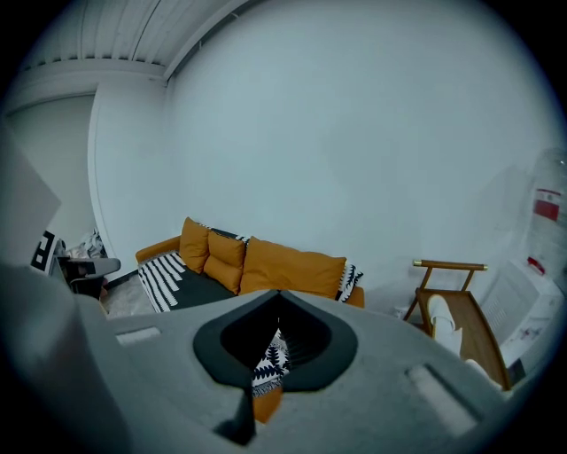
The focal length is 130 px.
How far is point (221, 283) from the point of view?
809mm

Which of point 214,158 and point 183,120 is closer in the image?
point 214,158

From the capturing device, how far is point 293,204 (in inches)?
26.85

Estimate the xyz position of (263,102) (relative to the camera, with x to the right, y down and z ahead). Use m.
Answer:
(-0.097, -0.683, 0.602)

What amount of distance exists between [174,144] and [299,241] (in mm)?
1790

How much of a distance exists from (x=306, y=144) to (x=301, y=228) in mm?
415

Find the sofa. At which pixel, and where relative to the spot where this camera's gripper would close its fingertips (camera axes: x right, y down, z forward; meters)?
(291,265), offset (0.056, 0.134, 0.473)

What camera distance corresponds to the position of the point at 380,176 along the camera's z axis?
0.454 m

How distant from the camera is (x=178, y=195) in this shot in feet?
4.466

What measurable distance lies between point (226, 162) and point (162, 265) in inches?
41.98

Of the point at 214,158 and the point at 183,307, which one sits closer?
the point at 183,307

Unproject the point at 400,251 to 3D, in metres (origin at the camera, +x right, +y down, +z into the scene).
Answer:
(0.532, 0.124, 0.478)

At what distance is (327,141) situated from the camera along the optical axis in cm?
51.9

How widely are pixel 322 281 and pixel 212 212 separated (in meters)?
0.984

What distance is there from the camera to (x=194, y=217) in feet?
4.081

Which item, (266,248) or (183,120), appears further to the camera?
(183,120)

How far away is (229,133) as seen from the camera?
769 millimetres

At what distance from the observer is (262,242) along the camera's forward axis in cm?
72.7
